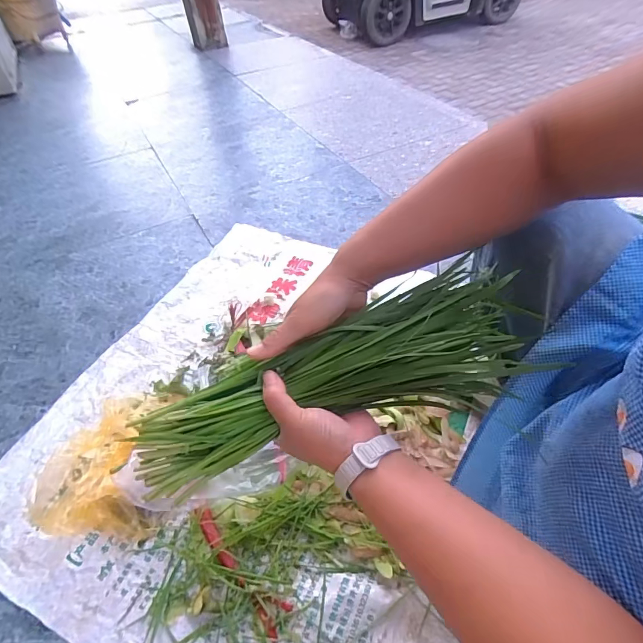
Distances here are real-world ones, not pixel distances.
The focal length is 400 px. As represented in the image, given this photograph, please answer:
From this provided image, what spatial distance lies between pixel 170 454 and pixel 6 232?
1279 mm

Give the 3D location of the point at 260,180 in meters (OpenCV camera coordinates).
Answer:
(-0.210, -0.486, 1.381)

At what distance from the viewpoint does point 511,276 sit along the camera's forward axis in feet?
1.35

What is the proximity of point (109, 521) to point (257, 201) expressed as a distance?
0.98 meters

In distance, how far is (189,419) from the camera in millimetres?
361

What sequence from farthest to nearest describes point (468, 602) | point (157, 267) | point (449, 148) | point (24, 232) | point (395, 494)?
point (449, 148)
point (24, 232)
point (157, 267)
point (395, 494)
point (468, 602)

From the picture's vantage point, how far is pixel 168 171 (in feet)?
4.77

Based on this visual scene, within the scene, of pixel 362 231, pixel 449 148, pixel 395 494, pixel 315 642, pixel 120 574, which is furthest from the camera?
pixel 449 148

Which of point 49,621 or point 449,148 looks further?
point 449,148

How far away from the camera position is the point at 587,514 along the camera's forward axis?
1.043 ft

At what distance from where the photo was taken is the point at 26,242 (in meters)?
1.21

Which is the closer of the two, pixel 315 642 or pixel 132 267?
pixel 315 642

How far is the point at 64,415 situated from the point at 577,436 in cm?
88.6

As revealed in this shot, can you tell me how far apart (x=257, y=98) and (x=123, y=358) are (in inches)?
56.98

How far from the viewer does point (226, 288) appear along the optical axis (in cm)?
104.4

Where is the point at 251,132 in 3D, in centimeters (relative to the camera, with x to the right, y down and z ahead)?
(-28.3, -76.1, 161.6)

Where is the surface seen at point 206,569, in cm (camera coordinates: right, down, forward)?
(-17.8, 38.5, 62.3)

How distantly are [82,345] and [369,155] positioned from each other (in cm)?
113.4

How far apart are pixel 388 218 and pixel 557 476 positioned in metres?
0.27

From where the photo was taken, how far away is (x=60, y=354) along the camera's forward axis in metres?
0.93

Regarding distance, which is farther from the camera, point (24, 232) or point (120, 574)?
point (24, 232)

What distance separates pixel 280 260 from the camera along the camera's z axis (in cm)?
111.3

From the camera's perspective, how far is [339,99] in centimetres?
182.0
